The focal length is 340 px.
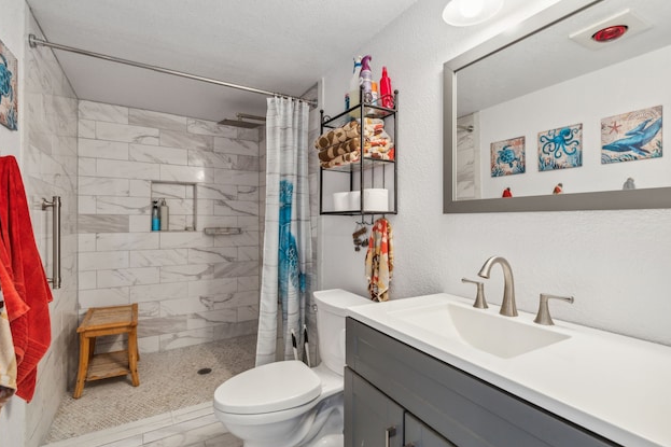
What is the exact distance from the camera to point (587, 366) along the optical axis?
737 mm

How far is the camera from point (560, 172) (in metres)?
1.04

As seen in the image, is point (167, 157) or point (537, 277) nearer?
point (537, 277)

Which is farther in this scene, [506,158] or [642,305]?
[506,158]

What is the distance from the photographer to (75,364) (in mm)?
2713

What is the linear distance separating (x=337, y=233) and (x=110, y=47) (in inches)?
71.1

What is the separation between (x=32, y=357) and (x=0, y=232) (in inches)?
19.4

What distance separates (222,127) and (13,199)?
2452 millimetres

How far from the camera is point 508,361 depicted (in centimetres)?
76

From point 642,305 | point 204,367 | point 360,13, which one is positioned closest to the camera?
point 642,305

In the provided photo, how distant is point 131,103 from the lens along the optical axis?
302 centimetres

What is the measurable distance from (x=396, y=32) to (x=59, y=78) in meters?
2.25

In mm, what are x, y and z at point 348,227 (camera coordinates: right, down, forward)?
(81, 26, 2094)

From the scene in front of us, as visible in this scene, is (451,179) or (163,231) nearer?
(451,179)

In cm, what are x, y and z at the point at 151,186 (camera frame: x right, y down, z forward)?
(-177, -35, 324)

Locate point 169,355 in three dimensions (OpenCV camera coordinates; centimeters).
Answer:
(-155, 124, 314)

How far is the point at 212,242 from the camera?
3.51 metres

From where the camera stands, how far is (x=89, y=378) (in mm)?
2413

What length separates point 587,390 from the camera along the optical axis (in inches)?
24.9

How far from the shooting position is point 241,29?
1837mm

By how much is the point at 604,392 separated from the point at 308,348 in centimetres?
208

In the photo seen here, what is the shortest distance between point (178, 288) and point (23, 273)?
2133 mm

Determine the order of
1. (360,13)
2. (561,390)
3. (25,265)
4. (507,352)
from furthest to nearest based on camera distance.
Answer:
1. (360,13)
2. (25,265)
3. (507,352)
4. (561,390)
